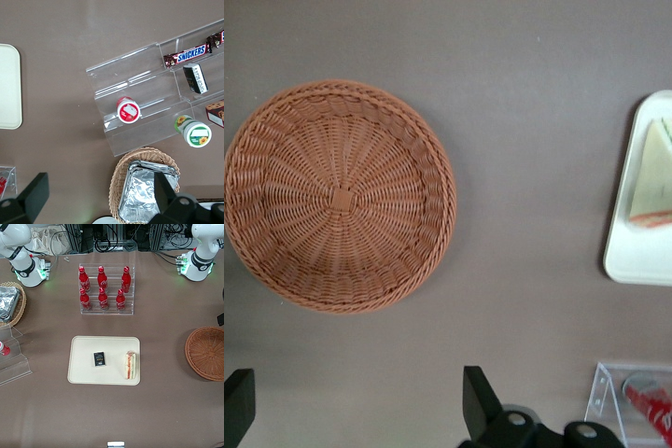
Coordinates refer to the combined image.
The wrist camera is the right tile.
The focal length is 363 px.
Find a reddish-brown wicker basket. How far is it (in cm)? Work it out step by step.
Pixel: (338, 195)
Endpoints: (338, 80), (338, 312)
Apparent size = 312 − 80 = 232 px
Actual size ≈ 29.0 cm
Depth = focal length × actual size / apparent size = 363 × 29.0 / 232 = 45.4 cm
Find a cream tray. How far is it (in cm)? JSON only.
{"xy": [656, 262], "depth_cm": 53.0}
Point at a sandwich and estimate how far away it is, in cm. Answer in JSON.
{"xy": [667, 175], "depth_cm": 44.5}
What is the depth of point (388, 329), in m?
0.55
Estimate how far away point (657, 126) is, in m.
0.47
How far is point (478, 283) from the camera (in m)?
0.54
